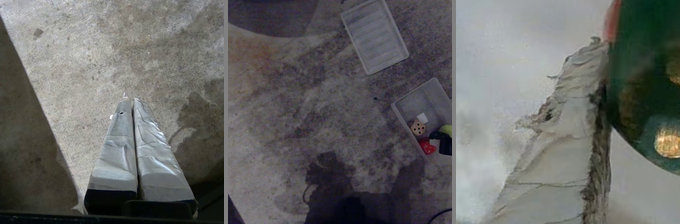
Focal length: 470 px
Estimate the camera's range to the point at x=627, y=209. (in centimetres)
Answer:
32.6 centimetres from the camera.
How far is the point at x=462, y=7 from where the picture was taken? (in centimetres)
Answer:
About 23.0 centimetres.
Camera-to-point at x=487, y=28 range? (in centimetres)
Answer:
I'd say 23.5 centimetres.
distance camera the point at x=537, y=32
(in centimetres)
Answer:
That's 22.8 centimetres.
